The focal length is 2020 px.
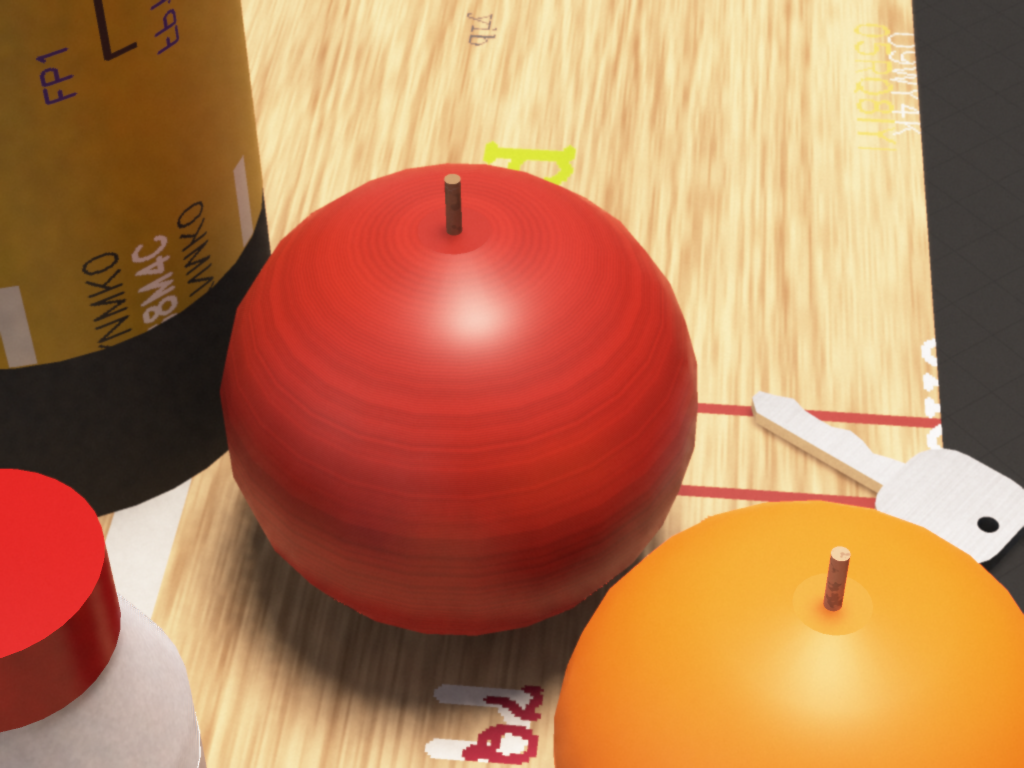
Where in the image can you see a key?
(913, 486)

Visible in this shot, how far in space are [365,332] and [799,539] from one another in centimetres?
7.4

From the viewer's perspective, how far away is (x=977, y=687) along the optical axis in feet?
0.87

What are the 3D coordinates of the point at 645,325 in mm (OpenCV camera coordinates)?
(21, -9, 317)

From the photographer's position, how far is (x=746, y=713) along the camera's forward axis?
260 millimetres

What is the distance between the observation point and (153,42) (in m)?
0.32

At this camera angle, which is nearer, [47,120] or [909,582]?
[909,582]

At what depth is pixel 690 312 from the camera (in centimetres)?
41.0

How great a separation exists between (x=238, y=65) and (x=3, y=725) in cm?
14.7

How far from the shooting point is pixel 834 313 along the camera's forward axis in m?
0.41

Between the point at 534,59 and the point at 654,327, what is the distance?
169 millimetres

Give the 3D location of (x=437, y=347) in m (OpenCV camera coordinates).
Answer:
(-0.011, -0.005, 0.303)

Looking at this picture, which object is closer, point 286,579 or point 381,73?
point 286,579

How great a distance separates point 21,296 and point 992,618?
163 millimetres

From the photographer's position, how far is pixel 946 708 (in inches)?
10.26

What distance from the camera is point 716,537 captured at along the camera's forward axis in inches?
11.15

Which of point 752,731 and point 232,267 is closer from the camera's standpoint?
point 752,731

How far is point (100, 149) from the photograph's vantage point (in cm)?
31.9
